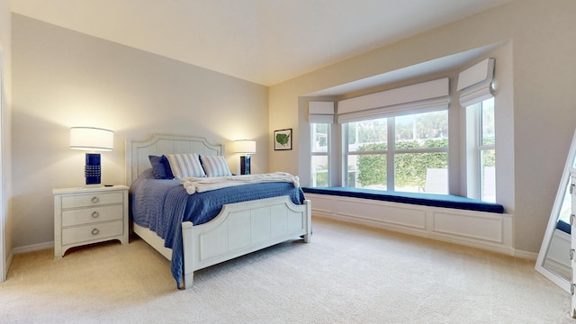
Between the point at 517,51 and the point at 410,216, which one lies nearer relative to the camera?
the point at 517,51

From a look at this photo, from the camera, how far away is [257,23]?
3.47 metres

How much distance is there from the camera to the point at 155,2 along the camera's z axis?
281 cm

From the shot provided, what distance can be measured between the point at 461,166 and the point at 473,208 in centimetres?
82

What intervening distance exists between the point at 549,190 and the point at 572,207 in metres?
0.73

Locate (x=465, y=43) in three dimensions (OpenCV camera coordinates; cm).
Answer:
(197, -131, 267)

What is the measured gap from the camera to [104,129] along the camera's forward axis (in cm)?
298

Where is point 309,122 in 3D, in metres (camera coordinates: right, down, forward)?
(0.39, -0.72, 4.46)

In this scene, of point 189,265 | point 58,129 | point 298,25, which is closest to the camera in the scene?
point 189,265

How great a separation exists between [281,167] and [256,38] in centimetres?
228

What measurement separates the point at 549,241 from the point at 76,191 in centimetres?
438

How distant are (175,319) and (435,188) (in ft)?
11.6

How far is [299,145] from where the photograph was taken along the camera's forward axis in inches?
175

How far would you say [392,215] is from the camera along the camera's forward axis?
3289 mm

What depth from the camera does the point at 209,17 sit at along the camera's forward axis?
125 inches

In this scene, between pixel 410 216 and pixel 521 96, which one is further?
pixel 410 216

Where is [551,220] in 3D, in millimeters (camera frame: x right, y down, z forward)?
(2275, 509, 2088)

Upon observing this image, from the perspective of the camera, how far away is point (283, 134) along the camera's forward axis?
4684 millimetres

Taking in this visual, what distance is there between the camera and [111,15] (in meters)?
2.79

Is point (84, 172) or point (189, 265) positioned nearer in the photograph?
point (189, 265)

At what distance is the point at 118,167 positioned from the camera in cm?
312

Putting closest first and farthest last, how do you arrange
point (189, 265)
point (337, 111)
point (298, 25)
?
point (189, 265)
point (298, 25)
point (337, 111)

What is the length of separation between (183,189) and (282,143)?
2.87 meters
